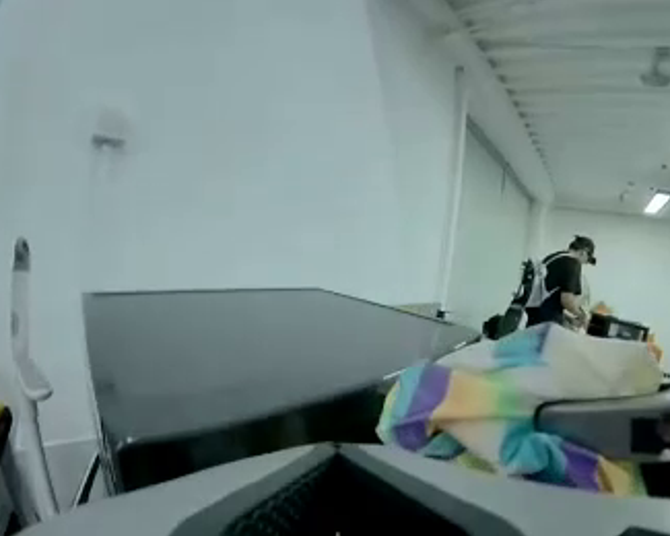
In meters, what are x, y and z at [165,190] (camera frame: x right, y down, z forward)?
(-0.461, -0.218, 0.784)

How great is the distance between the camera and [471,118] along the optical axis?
2.504 m

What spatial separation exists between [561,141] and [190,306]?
4144 millimetres

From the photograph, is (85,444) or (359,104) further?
(359,104)

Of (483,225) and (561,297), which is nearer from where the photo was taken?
(561,297)

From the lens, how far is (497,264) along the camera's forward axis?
3620 millimetres

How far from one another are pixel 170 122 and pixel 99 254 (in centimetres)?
40.2

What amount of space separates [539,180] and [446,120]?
3.167 m

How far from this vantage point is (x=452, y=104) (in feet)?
6.466

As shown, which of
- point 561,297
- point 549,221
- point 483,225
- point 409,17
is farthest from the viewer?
point 549,221

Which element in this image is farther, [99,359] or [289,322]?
[289,322]

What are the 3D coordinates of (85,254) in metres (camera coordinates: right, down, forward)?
(-0.618, -0.043, 0.651)

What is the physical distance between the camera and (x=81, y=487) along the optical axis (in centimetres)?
42.3

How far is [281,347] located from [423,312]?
1662 millimetres

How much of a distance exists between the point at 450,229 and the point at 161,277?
180.0 centimetres

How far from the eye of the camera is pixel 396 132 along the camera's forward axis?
152.4 centimetres

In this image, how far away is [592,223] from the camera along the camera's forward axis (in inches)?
175.78

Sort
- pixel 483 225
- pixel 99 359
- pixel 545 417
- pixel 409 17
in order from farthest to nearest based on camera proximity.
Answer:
pixel 483 225, pixel 409 17, pixel 99 359, pixel 545 417

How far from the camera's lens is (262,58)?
93.4 cm

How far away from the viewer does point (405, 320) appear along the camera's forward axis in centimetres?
58.6

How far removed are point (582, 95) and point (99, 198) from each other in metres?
3.323

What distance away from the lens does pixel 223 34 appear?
0.823 meters

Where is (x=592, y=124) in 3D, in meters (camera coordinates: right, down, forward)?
(2.563, -1.473, 2.484)
